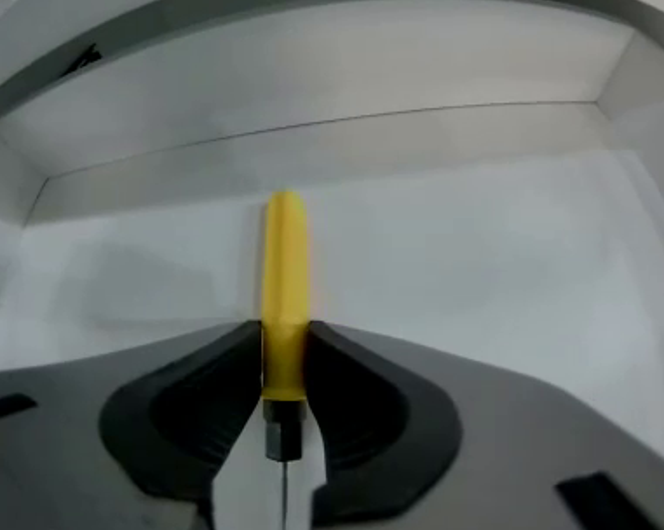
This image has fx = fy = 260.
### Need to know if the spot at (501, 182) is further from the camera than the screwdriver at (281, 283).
Yes

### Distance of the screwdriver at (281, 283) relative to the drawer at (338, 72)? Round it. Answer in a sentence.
In the real scene, the drawer at (338, 72) and the screwdriver at (281, 283) are separated by 0.12 m, point to point.

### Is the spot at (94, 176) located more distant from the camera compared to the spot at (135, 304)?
Yes

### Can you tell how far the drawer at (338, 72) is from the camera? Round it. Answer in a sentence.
The range from the camera to the drawer at (338, 72) is 0.12 m.

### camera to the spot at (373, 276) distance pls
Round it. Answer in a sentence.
The spot at (373, 276) is at a depth of 0.12 m.

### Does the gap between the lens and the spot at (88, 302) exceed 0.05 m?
Yes

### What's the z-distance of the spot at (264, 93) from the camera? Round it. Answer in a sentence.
The camera's distance to the spot at (264, 93) comes out to 0.13 m.

